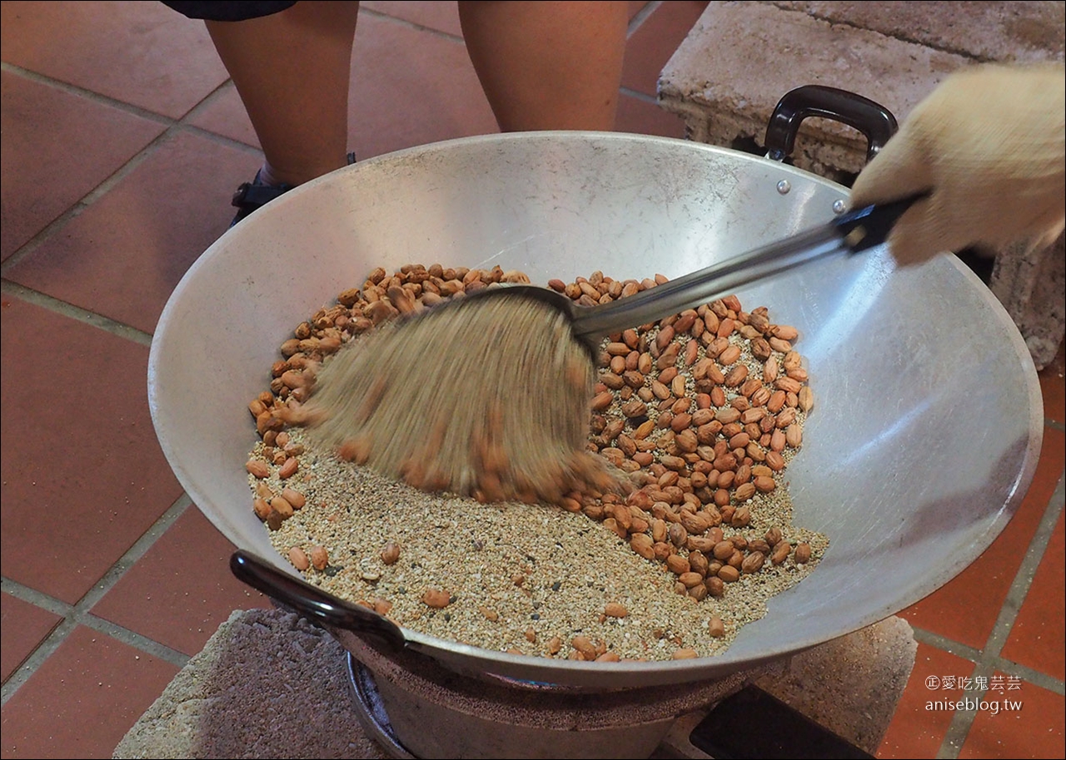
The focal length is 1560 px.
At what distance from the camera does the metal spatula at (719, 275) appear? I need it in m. It's roughly 0.878 m from the lens.
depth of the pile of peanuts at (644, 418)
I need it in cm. About 103.6 cm from the camera.
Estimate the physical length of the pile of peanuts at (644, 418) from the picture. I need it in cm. It comes to about 34.0 cm.
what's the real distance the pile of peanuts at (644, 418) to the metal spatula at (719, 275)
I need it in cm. 18.2 cm
